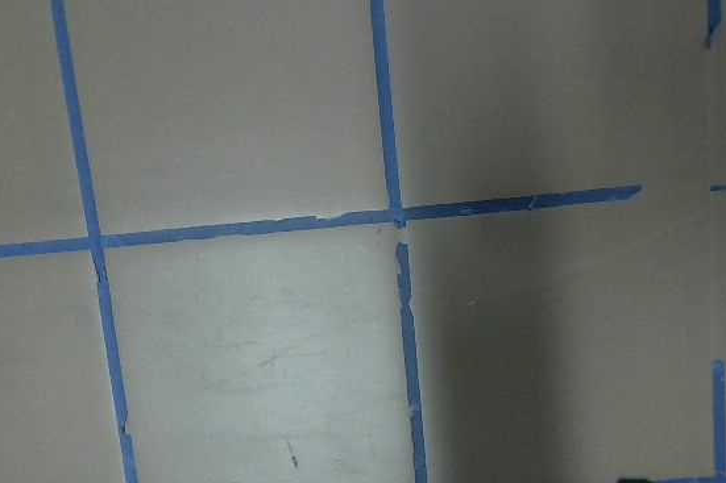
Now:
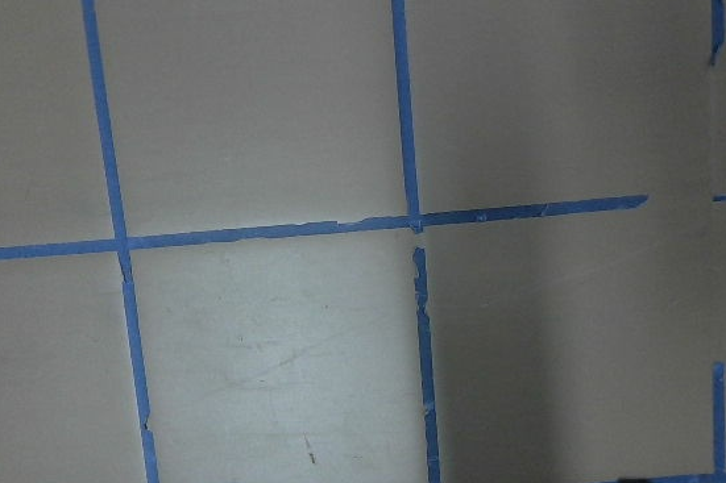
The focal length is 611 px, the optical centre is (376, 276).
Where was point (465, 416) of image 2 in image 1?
[453, 418]
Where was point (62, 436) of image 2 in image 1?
[39, 440]
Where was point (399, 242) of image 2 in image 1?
[381, 238]
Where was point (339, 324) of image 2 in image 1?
[320, 323]
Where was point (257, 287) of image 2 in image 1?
[235, 286]
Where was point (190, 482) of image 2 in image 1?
out of view
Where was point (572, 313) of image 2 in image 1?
[563, 310]
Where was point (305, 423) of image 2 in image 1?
[286, 425]
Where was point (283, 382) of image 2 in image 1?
[264, 383]
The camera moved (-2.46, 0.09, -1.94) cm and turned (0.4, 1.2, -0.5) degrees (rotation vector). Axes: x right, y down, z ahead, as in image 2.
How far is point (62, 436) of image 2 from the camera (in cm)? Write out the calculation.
Match in image 1: (39, 440)
Lens distortion: small
Corrected for the turn = (39, 440) rotated by (-0.4, -1.2, 0.5) degrees = (20, 444)
Shift in x = 20 - 62 = -42 px
Pixels from centre = 20 - 376 = -356 px
Depth = (focal length * move right - pixels from centre * move ahead) / shift = (611 * (-2.46) - (-356) * (-1.94)) / (-42) = (-1503.06 - 690.64) / (-42) = -2193.7 / (-42) = 52.2 cm
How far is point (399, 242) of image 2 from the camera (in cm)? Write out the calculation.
Match in image 1: (381, 238)
Lens distortion: small
Corrected for the turn = (381, 238) rotated by (-0.4, -1.2, 0.5) degrees = (369, 242)
Shift in x = 369 - 399 = -30 px
Pixels from centre = 369 - 376 = -7 px
Depth = (focal length * move right - pixels from centre * move ahead) / shift = (611 * (-2.46) - (-7) * (-1.94)) / (-30) = (-1503.06 - 13.58) / (-30) = -1516.64 / (-30) = 50.6 cm
